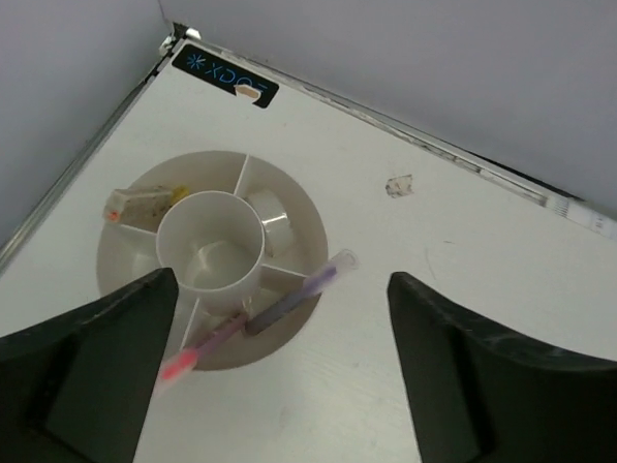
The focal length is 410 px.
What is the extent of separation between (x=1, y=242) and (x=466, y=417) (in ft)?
1.377

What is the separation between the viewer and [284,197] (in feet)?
0.927

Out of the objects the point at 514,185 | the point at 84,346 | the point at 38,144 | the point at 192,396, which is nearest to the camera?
the point at 84,346

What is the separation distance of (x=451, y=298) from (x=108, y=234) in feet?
0.932

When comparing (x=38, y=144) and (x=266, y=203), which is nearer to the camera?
(x=266, y=203)

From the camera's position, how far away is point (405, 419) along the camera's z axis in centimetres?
32.5

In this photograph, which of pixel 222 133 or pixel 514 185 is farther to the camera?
pixel 514 185

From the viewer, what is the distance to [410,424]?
32.4cm

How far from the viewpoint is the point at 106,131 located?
419mm

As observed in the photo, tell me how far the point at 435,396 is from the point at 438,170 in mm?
336

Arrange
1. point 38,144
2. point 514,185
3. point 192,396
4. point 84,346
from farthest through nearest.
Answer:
1. point 514,185
2. point 38,144
3. point 192,396
4. point 84,346

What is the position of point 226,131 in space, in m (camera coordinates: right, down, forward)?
(-0.080, -0.097, 0.393)

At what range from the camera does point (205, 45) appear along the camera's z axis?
433 millimetres

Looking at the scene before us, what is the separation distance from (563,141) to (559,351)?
14.73 inches

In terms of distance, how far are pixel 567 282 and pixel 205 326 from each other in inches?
13.15

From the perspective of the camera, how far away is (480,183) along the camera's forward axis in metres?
0.409

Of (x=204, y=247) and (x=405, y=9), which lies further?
(x=405, y=9)

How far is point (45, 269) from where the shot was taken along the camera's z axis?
12.93 inches

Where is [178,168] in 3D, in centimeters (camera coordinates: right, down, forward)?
(-9.2, -4.4, 28.2)

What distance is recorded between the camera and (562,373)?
54 millimetres

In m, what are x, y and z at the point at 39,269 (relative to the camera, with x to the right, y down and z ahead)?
(-0.224, 0.031, 0.328)

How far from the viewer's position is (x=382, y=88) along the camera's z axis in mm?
413

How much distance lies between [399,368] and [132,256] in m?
0.227
